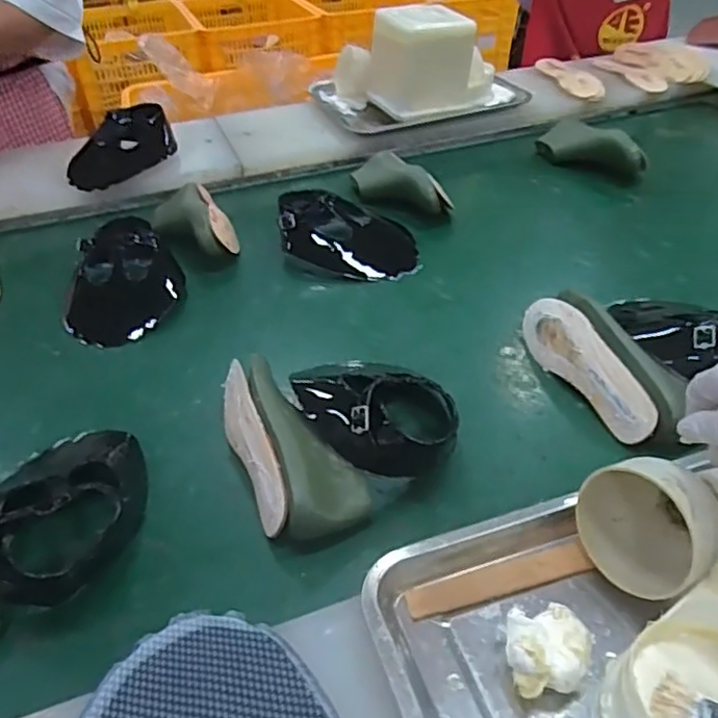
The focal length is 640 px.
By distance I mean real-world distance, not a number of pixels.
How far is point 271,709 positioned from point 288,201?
0.696 metres

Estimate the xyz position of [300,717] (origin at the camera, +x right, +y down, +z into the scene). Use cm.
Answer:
(-3.7, 22.7, 40.7)

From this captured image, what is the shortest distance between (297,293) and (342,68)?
613 millimetres

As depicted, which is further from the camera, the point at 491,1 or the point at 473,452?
the point at 491,1

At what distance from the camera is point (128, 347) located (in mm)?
796

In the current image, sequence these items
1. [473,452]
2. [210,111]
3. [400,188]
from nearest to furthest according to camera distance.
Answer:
[473,452]
[400,188]
[210,111]

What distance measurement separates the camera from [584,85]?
1.313 metres

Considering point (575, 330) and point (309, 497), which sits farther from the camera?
point (575, 330)

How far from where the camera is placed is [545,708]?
40.6cm

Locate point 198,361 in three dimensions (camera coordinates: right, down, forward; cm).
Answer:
(-19.4, 0.3, 77.4)

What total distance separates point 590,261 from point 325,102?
0.644 meters

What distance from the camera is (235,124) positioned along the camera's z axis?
126.9cm

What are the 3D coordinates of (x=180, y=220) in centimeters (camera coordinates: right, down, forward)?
(-26.1, -20.3, 93.6)

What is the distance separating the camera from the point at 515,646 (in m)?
0.406

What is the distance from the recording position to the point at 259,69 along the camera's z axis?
1358mm

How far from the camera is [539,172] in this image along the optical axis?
1145 mm

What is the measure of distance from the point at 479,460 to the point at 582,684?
25.8 cm

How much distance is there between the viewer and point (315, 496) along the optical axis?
0.555m

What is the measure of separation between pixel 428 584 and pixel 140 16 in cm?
258.3

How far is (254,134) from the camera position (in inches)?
48.37

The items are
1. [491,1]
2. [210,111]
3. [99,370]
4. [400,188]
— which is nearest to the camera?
[99,370]

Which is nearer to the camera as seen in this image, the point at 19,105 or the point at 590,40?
the point at 19,105

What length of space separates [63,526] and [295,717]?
30.9cm
